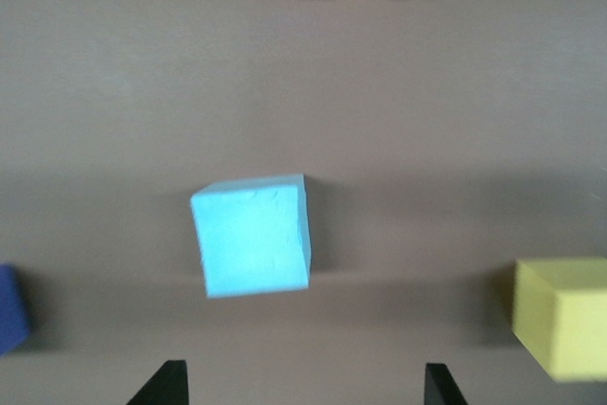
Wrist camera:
the yellow cube seen at x=589, y=318 forward separation from the fingertips along the gripper's pointing direction = 8.0 centimeters.
left or right from the fingertips to the yellow cube seen at x=589, y=318 = Right.
